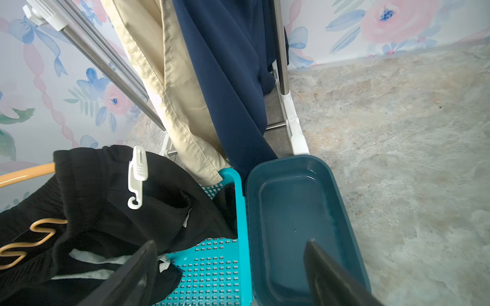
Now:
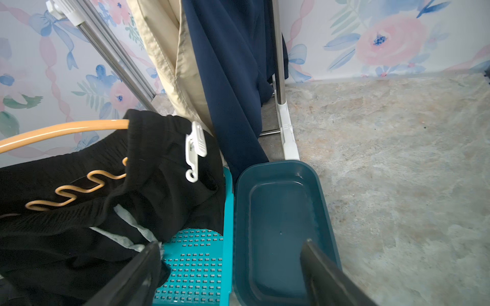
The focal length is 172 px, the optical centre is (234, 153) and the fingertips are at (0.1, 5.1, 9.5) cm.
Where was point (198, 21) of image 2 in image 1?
[192, 21]
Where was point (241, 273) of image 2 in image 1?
[258, 274]
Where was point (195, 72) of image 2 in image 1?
[185, 80]
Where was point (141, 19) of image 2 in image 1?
[121, 27]
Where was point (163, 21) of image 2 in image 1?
[148, 26]
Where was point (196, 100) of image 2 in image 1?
[190, 107]
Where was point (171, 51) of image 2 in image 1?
[158, 58]
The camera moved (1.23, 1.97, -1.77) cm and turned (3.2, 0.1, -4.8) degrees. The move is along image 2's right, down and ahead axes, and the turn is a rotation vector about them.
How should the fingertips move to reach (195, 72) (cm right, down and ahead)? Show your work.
Match in image 1: (185, 80)
Lens distortion: small, but non-square pixels can throw off triangulation
Estimated depth ≈ 23.5 cm
Right of the camera ≈ -5.4 cm
Down from the camera ≈ -10.3 cm
Offset = (right, down, depth) − fingertips = (-5.4, -10.3, 23.5) − (0.1, 5.1, 9.5) = (-5.5, -15.4, 14.0) cm
Is that point where the fingertips would close? no
